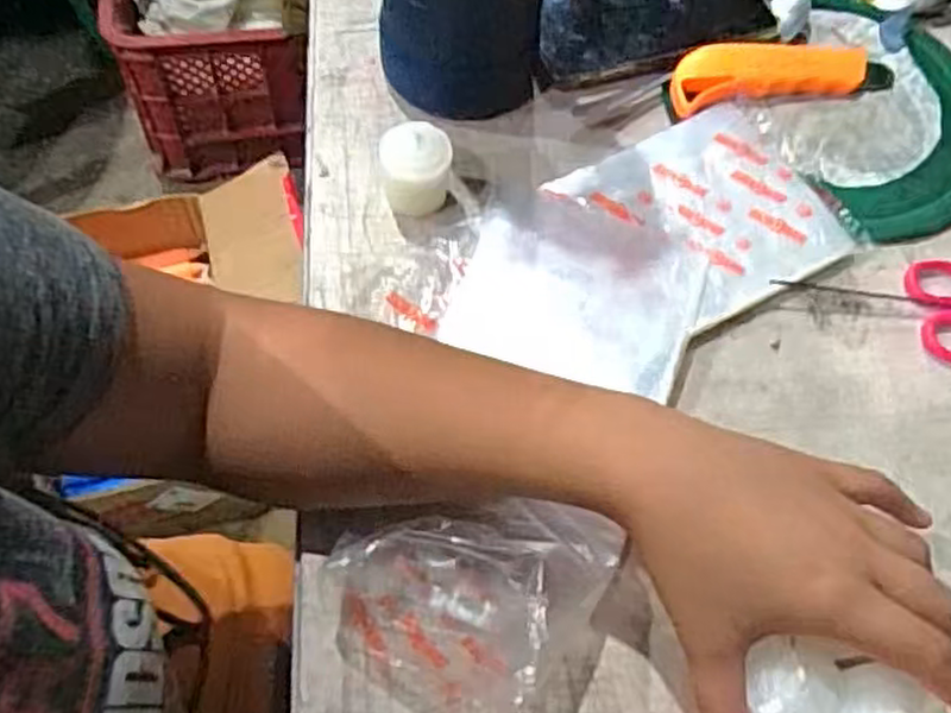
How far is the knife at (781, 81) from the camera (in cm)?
53.2
